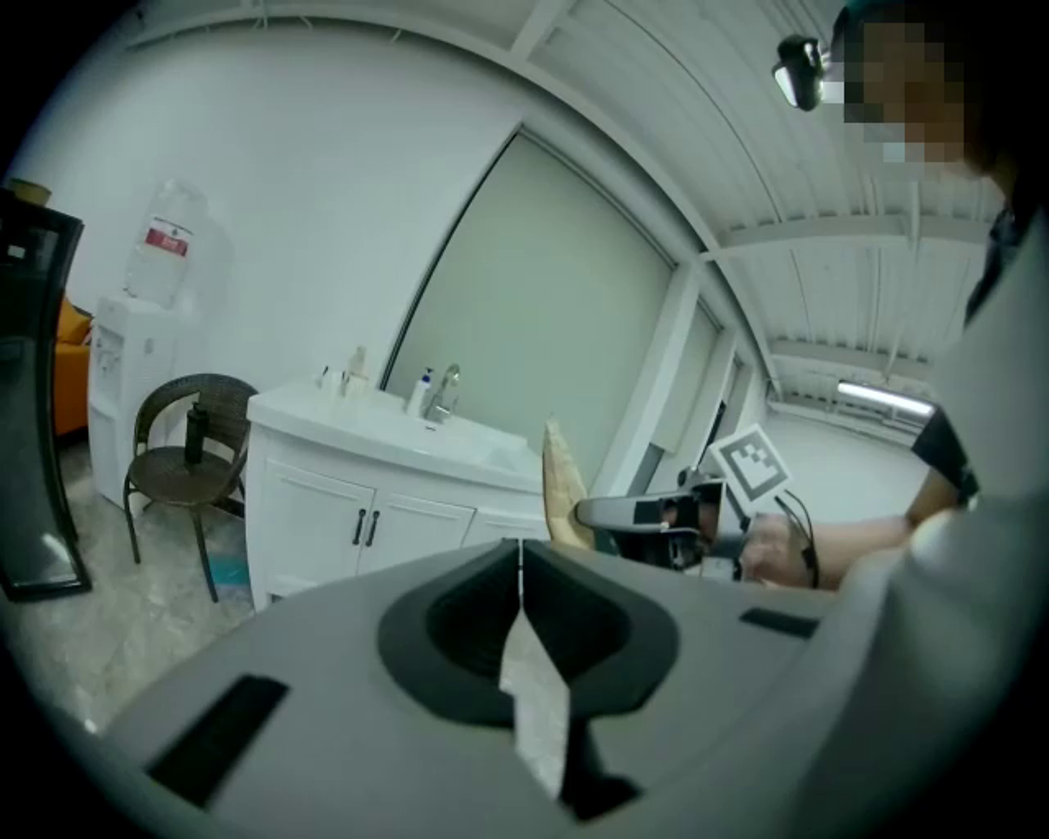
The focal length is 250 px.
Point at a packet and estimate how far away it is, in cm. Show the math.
Location: (564, 485)
Edges: (543, 490), (583, 482)
Apparent size = √((583 - 543)² + (490 - 482)²) = 41 px
True size ≈ 4.0 cm
Distance = focal length × true size / apparent size = 250 × 4.0 / 41 = 24.4 cm
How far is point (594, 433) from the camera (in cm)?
167.6
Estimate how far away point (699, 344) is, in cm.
210.6
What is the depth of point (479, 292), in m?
1.141
